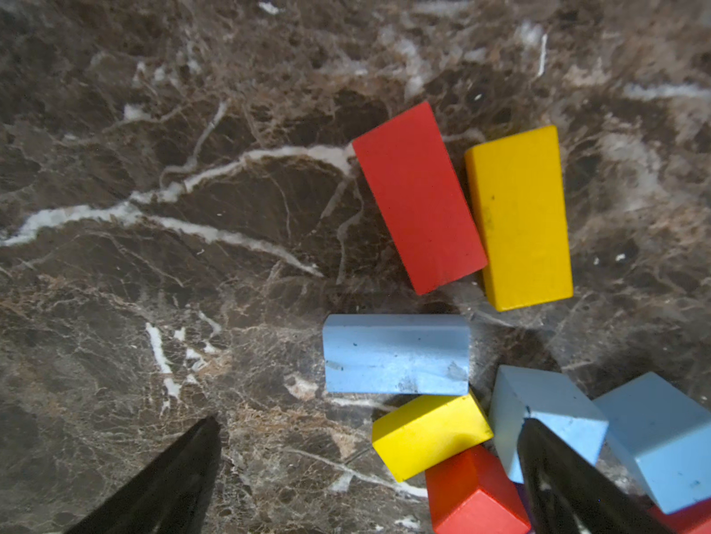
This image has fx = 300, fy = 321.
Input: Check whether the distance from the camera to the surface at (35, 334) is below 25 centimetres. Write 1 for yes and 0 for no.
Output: 1
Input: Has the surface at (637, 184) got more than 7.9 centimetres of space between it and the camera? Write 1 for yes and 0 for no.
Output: 1
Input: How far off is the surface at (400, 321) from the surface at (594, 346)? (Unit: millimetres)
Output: 87 millimetres
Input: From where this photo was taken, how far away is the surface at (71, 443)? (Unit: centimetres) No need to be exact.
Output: 18 centimetres
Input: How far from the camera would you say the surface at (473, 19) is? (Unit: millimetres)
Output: 106 millimetres
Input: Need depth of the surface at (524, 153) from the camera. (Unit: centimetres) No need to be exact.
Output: 10 centimetres
